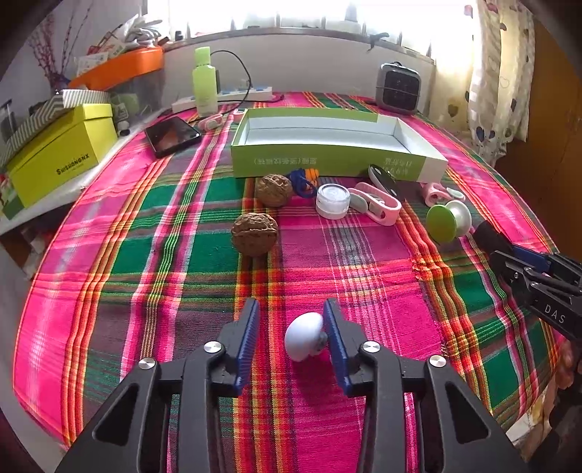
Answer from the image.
Which is the closer of the two, the green-white spool at column 447, row 222 or the phone at column 173, row 135?
Options: the green-white spool | the phone
Answer: the green-white spool
What's the distance to the white jar at column 332, row 200 from the camera position?
Options: 168 mm | 112 mm | 252 mm
Answer: 168 mm
Quick one: the point at column 330, row 359 nearer the lens than the point at column 313, row 146?
Options: Yes | No
Answer: Yes
Could you estimate how far the point at column 381, row 251 is from the camera?
Options: 267 mm | 94 mm | 158 mm | 452 mm
Answer: 158 mm
Which is more close to camera, the empty green-and-white box at column 327, row 160 or the small white mushroom-shaped knob at column 304, row 340?
Options: the small white mushroom-shaped knob | the empty green-and-white box
Answer: the small white mushroom-shaped knob
Would you say the point at column 310, row 180 or the point at column 399, row 113 is farther from the camera?
Options: the point at column 399, row 113 | the point at column 310, row 180
Answer: the point at column 399, row 113
